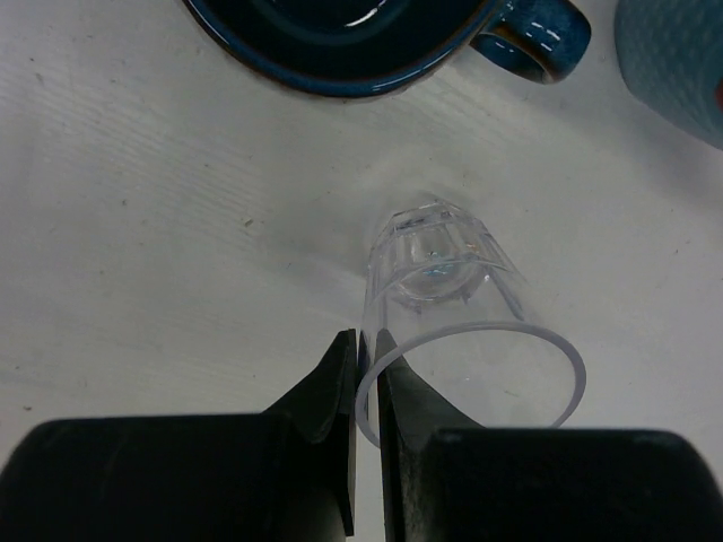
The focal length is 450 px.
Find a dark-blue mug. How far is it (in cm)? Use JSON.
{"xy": [328, 47], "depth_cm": 13.5}
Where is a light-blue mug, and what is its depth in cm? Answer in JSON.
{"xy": [669, 40], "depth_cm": 12.3}
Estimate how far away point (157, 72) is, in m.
0.137
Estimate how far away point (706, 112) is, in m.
0.115
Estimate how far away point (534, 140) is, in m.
0.165
